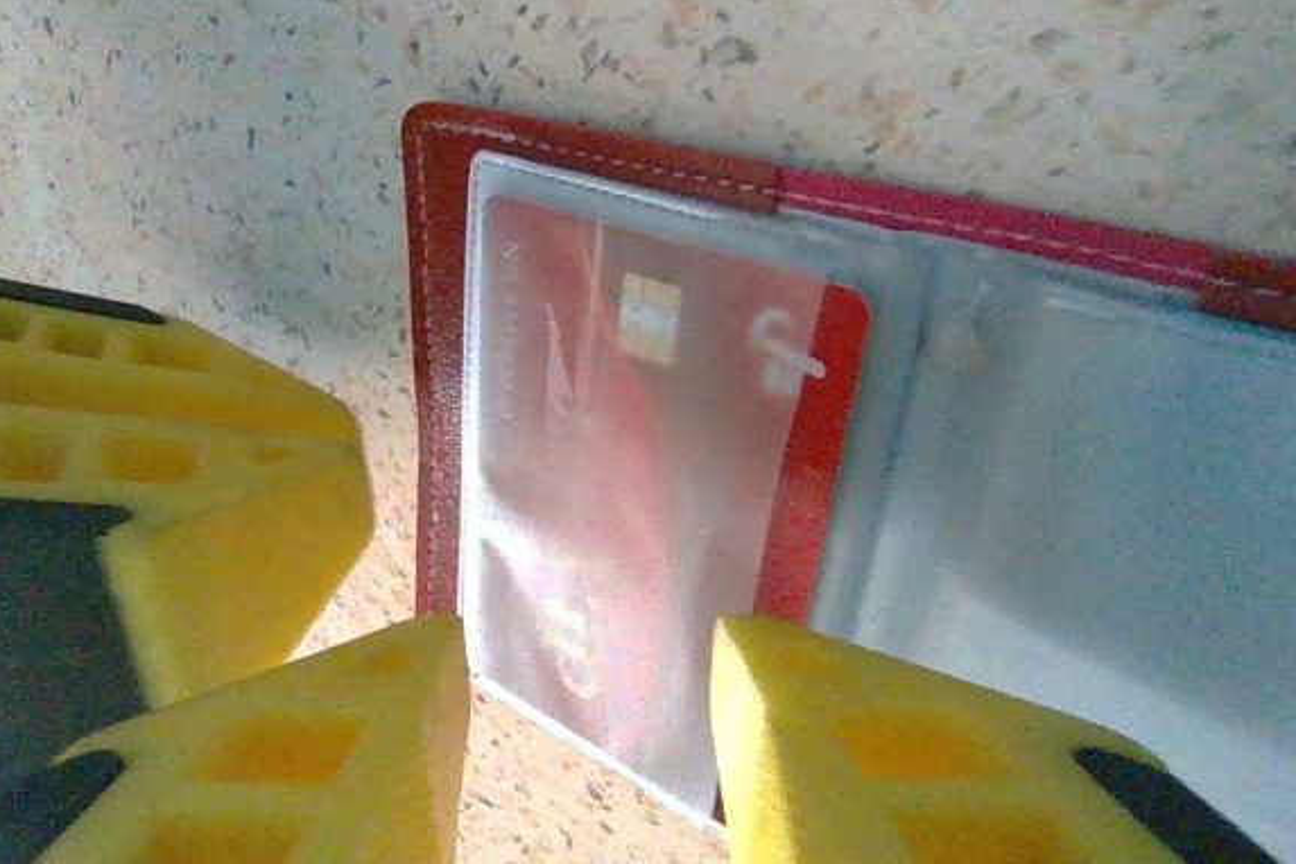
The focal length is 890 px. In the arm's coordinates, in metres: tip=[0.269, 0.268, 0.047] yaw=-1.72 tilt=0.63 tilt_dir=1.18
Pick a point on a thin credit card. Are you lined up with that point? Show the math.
Thin credit card: pixel (659, 412)
Where the gripper would land if lowered straight down: (712, 540)
Error right in the picture ≈ -0.008 m
Error up in the picture ≈ 0.016 m
Picture right, in the arm's axes = (cos(yaw), sin(yaw)) = (cos(-1.72), sin(-1.72)) = (-0.149, -0.989)
Picture up, in the arm's axes = (-sin(yaw), cos(yaw)) = (0.989, -0.149)
Move = error right × picture right + error up × picture up = -0.008 × (-0.149, -0.989) + 0.016 × (0.989, -0.149) = (0.017, 0.006) m
Goal = tip + move = (0.269, 0.268) + (0.017, 0.006) = (0.286, 0.274) m
Distance to move = √(0.017² + 0.006²) = 0.018 m
Lined up (within 0.02 m)? 0.018 < 0.02, so yes
